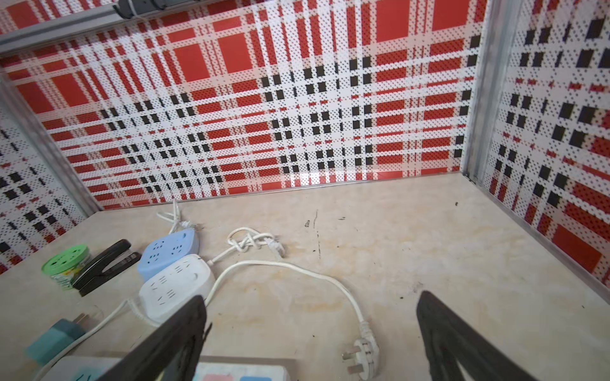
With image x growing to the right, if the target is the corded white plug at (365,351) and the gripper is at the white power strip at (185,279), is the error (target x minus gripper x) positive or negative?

Positive.

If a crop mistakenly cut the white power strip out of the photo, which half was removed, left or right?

Left.

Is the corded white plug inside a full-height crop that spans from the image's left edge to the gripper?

No.

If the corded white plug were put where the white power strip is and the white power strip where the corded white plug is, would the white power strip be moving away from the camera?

No.

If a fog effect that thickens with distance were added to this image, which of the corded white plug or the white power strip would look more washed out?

The white power strip.

